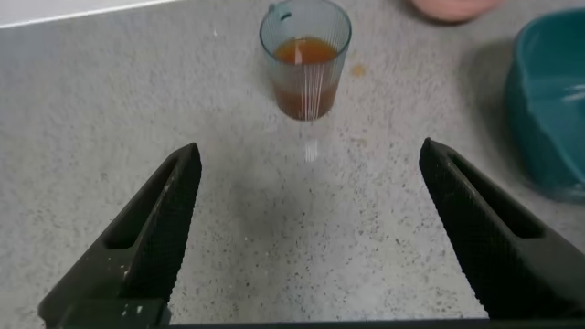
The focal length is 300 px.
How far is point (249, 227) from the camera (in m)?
0.311
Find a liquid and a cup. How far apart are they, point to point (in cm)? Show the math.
Liquid: pixel (305, 97), depth: about 30.1 cm
Cup: pixel (305, 27), depth: about 31.3 cm
Offset in the image plane: about 7.7 cm
Depth offset = 31.3 - 30.1 = 1.2 cm
Distance = sqrt(offset in the image plane^2 + depth offset^2) = sqrt(7.7^2 + 1.2^2) = 7.8 cm
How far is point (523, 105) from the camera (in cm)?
27.3
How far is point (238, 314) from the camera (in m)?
0.279
